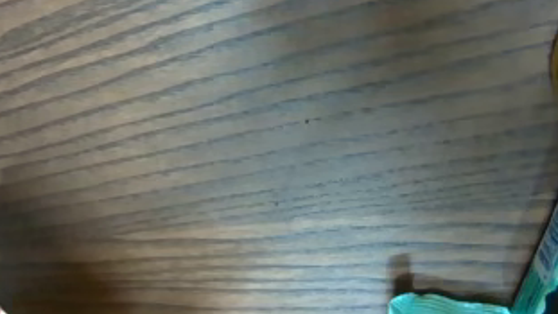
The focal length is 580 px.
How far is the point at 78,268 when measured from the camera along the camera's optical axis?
28.3 centimetres

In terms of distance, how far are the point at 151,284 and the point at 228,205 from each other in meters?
0.059

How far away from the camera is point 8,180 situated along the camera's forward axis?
0.888ft

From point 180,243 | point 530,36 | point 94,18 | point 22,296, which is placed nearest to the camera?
point 530,36

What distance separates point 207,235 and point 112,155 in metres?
0.055

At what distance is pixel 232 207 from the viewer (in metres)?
0.255

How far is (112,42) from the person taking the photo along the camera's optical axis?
0.234 m

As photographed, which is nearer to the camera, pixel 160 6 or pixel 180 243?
pixel 160 6

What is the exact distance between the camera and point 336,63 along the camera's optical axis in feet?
0.729

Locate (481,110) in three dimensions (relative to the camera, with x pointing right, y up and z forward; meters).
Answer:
(0.076, 0.018, 0.220)

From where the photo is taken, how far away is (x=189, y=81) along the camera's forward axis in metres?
0.235

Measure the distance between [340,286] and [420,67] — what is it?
0.339ft

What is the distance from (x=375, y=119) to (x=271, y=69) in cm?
4.5

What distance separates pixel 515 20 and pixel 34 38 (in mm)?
191

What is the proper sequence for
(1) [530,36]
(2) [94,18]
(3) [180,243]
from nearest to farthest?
(1) [530,36] → (2) [94,18] → (3) [180,243]

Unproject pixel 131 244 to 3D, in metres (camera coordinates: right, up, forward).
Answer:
(-0.068, -0.040, 0.272)

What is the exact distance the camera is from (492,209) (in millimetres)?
235

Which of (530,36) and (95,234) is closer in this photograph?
(530,36)

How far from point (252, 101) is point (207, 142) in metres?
0.027

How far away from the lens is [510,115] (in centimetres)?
21.9

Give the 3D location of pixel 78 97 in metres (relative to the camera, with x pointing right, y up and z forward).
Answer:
(-0.087, 0.026, 0.247)

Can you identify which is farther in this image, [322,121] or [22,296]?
[22,296]

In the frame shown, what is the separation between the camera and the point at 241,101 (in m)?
0.235
